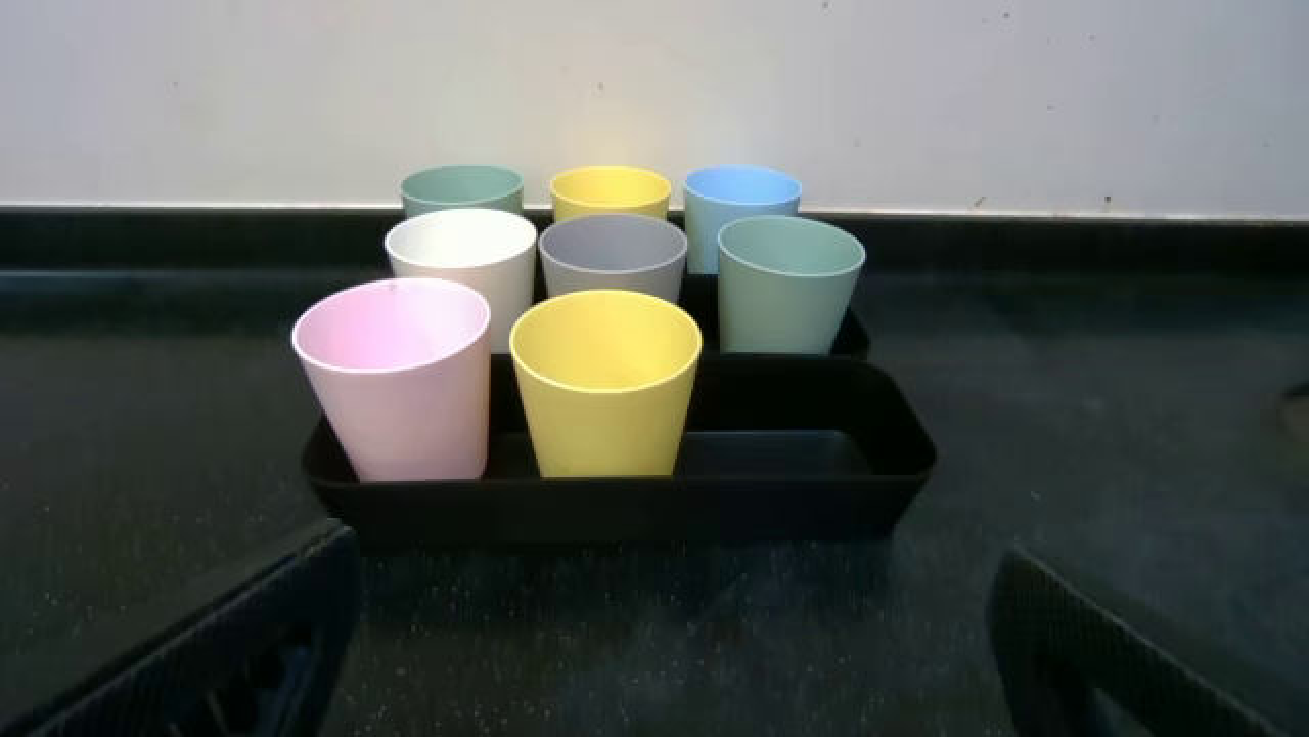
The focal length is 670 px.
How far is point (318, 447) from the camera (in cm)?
27.9
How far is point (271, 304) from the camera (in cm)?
44.6
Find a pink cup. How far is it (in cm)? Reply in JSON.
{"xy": [395, 379], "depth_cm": 24.7}
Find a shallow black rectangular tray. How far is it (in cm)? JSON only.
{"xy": [821, 443], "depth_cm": 33.9}
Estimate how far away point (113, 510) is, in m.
0.294
